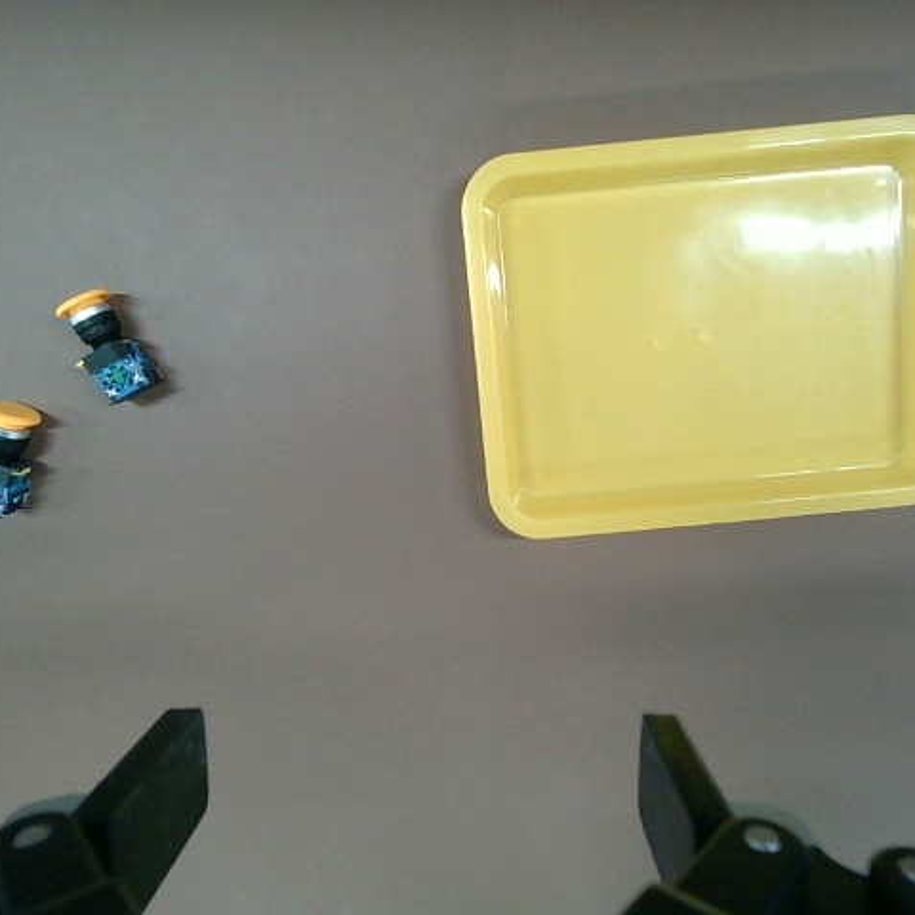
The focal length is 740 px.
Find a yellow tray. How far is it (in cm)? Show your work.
Position in the image: (713, 315)
Endpoints: (705, 136), (742, 519)
Apparent size = sqrt((742 - 705)**2 + (519 - 136)**2) = 385 px
Physical size ~ 26.6 cm
Distance = focal length * physical size / apparent size = 740 * 26.6 / 385 = 51.1 cm
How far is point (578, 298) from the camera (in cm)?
53.1
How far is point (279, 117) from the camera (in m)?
0.516
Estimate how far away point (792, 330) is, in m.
0.532
